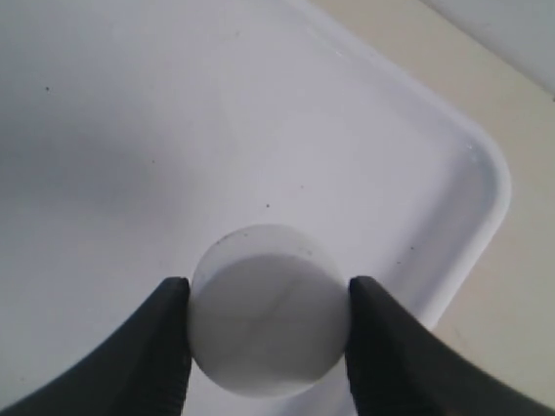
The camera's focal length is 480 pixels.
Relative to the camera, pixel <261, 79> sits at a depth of 8.0 in.
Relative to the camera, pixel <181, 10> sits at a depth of 8.3 in.
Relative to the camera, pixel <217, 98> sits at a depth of 7.8 in.
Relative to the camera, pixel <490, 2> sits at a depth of 8.1 in.
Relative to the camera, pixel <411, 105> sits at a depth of 8.2 in.
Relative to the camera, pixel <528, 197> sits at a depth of 8.0 in.
